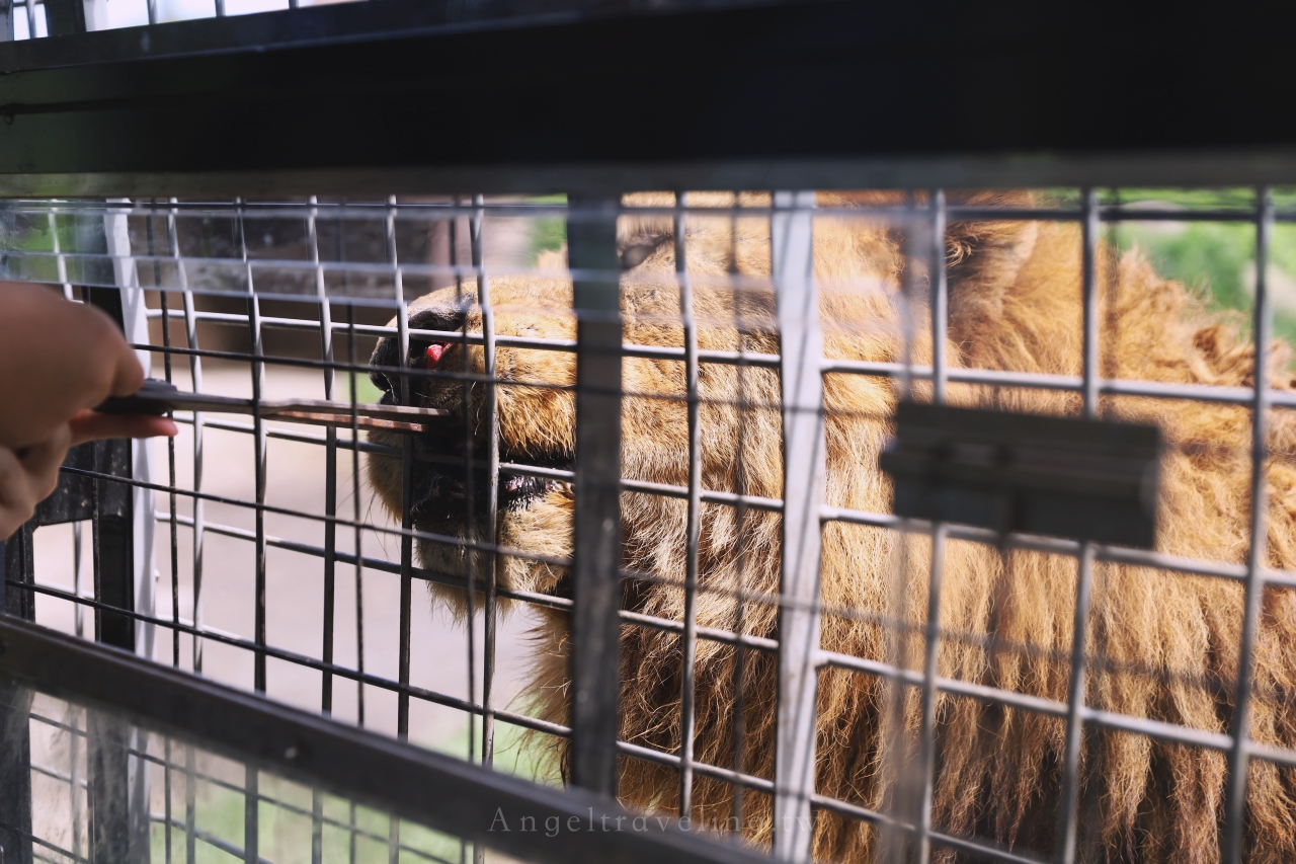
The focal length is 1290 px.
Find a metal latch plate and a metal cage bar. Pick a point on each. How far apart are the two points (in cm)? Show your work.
Metal latch plate: at (1027, 472), depth: about 55.0 cm
Metal cage bar: at (593, 495), depth: about 66.0 cm
Offset across the image: about 18.9 cm
Depth offset = 66.0 - 55.0 = 11.0 cm
Distance = sqrt(offset across the image^2 + depth offset^2) = sqrt(18.9^2 + 11.0^2) = 21.9 cm
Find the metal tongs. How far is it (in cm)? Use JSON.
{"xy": [271, 409], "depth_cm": 82.9}
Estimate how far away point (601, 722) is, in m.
0.66
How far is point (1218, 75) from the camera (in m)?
0.51
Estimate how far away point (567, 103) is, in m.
0.61
